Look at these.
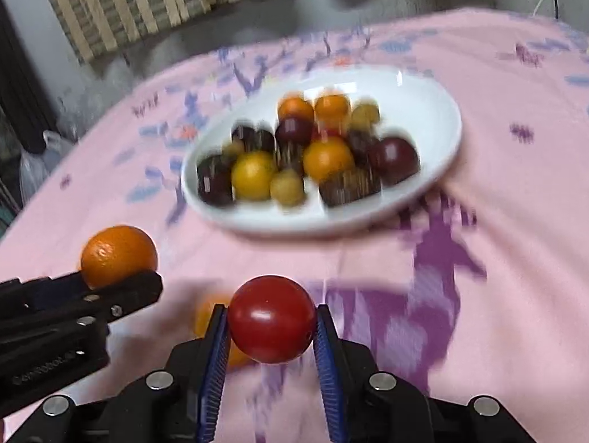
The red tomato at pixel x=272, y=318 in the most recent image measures 30 mm across.
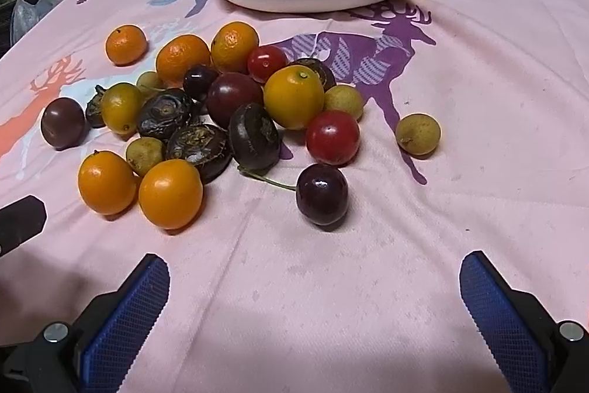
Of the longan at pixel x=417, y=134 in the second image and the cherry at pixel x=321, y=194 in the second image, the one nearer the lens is the cherry.
